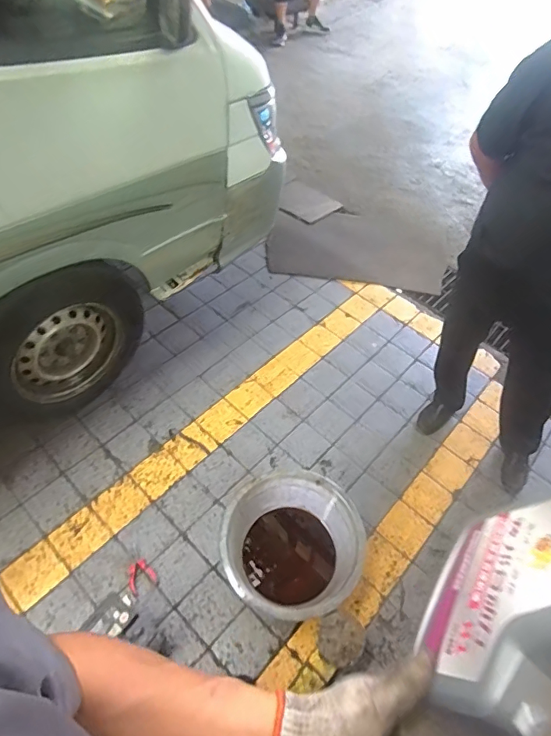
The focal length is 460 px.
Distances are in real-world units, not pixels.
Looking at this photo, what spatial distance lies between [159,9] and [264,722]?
1436mm

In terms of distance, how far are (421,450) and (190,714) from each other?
159.6 centimetres

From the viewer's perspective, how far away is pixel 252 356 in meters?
2.113

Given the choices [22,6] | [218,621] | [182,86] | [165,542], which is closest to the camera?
[182,86]

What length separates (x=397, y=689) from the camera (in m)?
0.410

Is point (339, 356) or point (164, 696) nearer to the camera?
point (164, 696)

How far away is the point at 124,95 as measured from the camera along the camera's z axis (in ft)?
3.952

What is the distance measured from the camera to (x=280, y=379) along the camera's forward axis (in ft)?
6.667

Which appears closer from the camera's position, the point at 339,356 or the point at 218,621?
the point at 218,621

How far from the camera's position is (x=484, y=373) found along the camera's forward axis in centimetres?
213.3

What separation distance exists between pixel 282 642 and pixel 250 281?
1.639 meters

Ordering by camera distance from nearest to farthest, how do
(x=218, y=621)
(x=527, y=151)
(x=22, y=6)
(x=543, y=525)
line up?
(x=543, y=525) < (x=527, y=151) < (x=218, y=621) < (x=22, y=6)

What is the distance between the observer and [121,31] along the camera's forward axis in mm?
1137

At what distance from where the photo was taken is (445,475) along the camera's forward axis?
178.8 cm

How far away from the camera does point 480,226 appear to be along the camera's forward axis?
132.2 cm

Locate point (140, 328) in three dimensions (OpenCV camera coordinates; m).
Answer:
(-0.540, -0.159, 1.868)

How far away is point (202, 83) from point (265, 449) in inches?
49.29

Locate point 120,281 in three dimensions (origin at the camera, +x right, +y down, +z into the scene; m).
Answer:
(-0.536, -0.299, 1.614)

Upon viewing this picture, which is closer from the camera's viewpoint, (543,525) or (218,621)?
(543,525)

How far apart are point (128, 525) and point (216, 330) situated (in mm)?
943

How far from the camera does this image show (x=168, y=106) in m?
1.316

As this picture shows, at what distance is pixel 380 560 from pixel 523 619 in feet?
4.227

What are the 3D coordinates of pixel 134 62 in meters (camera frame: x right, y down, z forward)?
(-0.362, -0.784, 1.171)
